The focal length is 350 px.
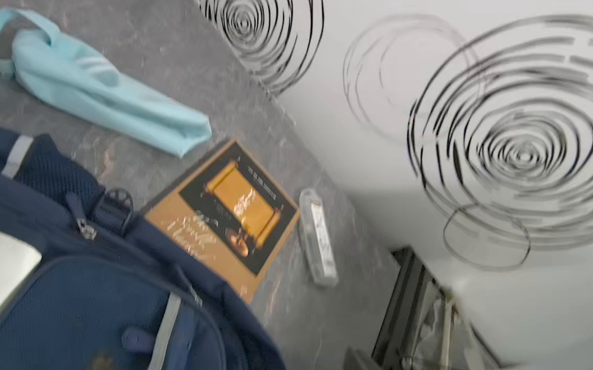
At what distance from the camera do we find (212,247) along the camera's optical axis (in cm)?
40.2

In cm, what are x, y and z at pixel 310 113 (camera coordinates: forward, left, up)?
(69.5, -2.1, 13.1)

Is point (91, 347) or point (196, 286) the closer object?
point (91, 347)

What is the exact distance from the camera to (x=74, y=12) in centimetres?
42.4

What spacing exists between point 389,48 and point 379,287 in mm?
362

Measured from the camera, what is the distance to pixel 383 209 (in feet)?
2.363

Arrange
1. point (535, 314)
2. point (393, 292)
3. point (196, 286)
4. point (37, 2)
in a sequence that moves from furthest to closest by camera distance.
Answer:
point (535, 314) > point (393, 292) > point (37, 2) > point (196, 286)

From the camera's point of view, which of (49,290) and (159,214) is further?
(159,214)

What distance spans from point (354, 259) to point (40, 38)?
1.700ft

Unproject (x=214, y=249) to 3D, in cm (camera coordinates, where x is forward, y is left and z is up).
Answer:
(40.2, 9.9, -7.0)

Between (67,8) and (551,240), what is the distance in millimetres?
784

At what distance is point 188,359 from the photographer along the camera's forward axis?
27.9 centimetres

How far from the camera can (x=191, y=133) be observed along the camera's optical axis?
0.435 m

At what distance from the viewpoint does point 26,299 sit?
0.736 ft

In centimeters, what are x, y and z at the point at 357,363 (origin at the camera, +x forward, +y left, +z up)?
(9.1, -1.4, -4.0)

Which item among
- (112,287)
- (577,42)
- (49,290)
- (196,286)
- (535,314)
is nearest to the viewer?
(49,290)

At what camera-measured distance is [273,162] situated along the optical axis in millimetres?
570

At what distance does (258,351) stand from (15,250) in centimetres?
22.0

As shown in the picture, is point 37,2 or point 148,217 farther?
point 37,2

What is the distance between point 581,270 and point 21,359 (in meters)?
0.737

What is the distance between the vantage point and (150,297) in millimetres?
282

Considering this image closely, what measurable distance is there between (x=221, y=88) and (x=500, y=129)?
427mm

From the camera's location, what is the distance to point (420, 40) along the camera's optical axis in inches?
22.49
